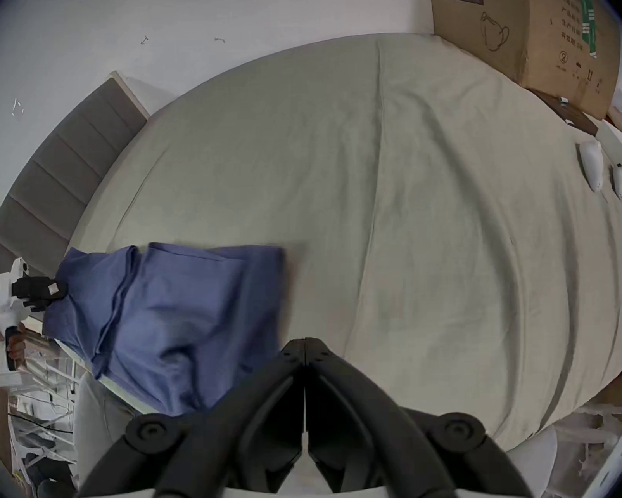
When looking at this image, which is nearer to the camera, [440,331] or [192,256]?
[440,331]

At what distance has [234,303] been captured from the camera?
18.9cm

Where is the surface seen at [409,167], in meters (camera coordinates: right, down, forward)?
(0.108, -0.088, 0.216)

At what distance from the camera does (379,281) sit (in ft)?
0.563

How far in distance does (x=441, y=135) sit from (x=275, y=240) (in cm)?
24.5

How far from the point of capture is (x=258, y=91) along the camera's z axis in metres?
0.444

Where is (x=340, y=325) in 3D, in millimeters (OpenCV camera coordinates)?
(23, 59, 164)

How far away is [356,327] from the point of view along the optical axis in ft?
0.525

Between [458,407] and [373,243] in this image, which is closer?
[458,407]

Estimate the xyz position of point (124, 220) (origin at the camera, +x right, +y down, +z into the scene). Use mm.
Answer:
(-384, -60, 346)

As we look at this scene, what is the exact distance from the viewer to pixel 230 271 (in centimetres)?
20.3

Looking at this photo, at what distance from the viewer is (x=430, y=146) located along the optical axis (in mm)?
223

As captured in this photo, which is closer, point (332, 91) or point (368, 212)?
point (368, 212)

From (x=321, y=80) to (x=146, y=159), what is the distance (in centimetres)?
49.8

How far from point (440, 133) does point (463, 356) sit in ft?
0.839

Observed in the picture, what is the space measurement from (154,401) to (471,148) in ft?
1.523

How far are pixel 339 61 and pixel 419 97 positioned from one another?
0.307 meters

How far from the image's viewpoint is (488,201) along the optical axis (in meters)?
0.173

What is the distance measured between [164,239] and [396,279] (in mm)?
299

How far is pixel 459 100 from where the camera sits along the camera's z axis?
259mm

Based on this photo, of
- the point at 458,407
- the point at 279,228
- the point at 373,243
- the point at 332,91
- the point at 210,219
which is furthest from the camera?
the point at 332,91

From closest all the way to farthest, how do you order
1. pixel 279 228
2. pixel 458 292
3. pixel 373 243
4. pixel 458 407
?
pixel 458 407 → pixel 458 292 → pixel 373 243 → pixel 279 228

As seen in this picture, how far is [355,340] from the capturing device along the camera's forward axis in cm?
15.6
